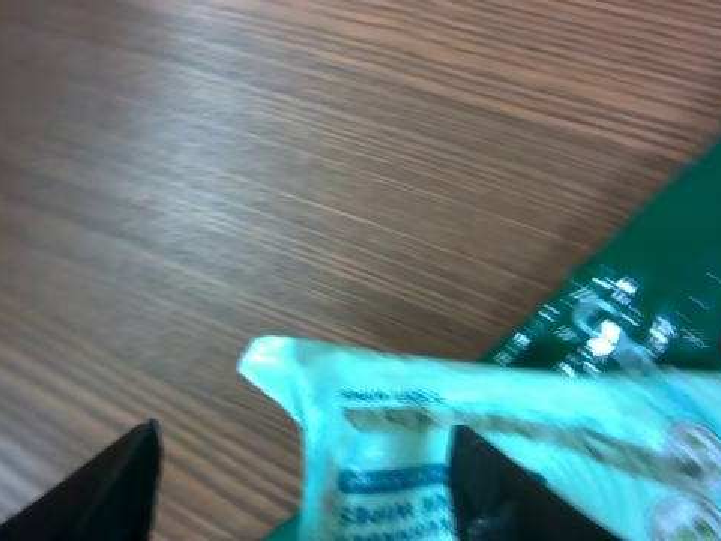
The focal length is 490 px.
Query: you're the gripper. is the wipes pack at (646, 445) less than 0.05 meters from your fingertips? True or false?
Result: False
